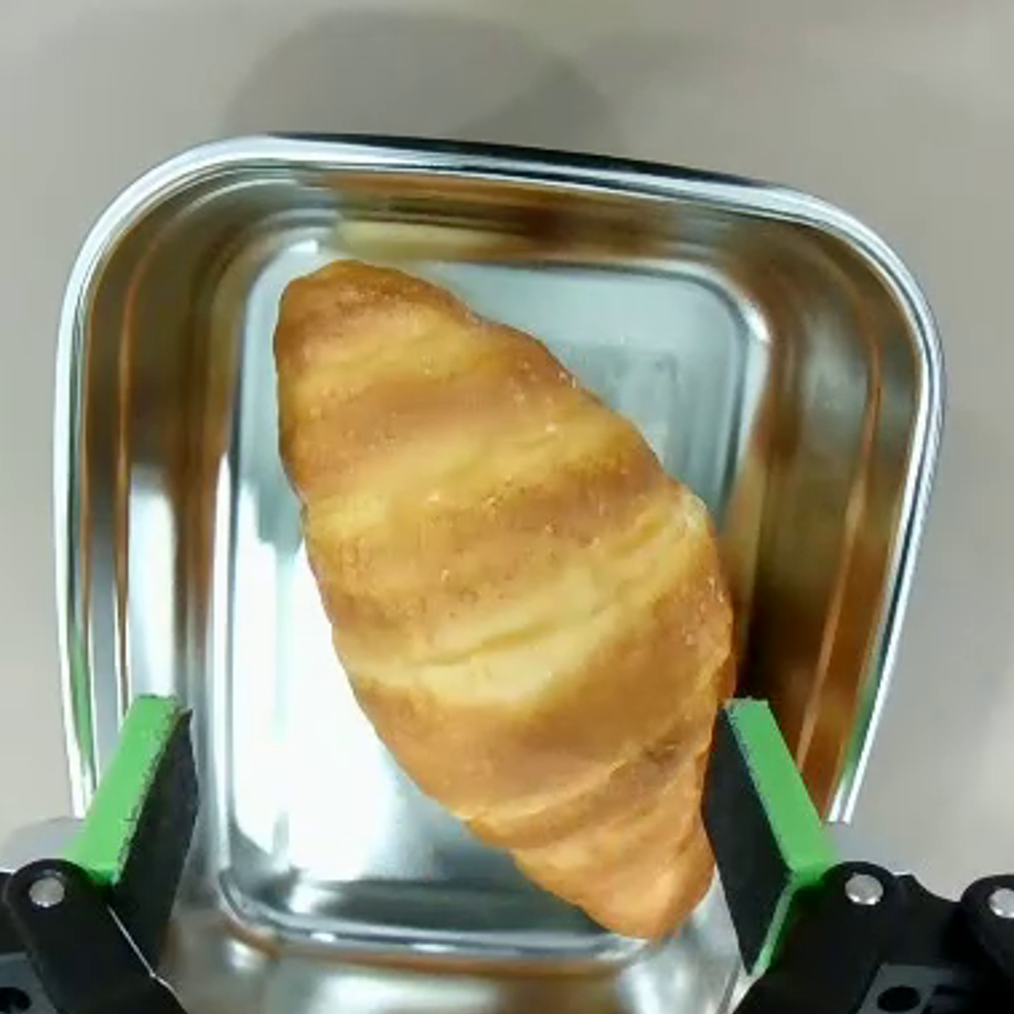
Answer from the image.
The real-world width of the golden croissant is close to 6.3 cm.
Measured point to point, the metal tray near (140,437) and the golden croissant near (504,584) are 6.4 cm apart.
